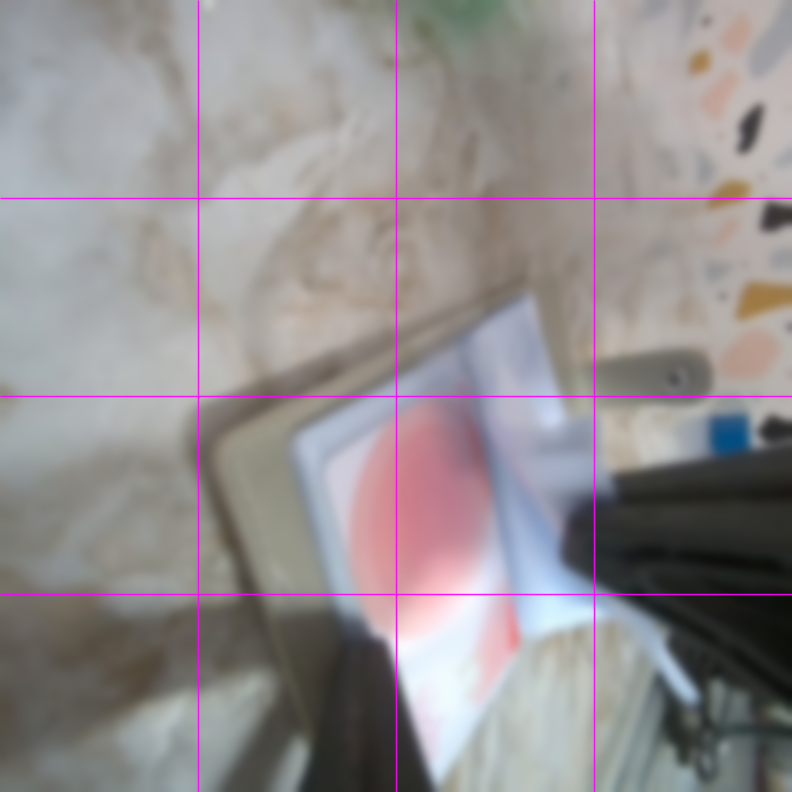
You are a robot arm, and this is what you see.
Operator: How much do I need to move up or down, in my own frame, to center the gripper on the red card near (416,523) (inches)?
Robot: up by 0.7
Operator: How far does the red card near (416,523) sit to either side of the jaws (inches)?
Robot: right by 0.5
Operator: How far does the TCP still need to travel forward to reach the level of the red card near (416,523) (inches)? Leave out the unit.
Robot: 1.0
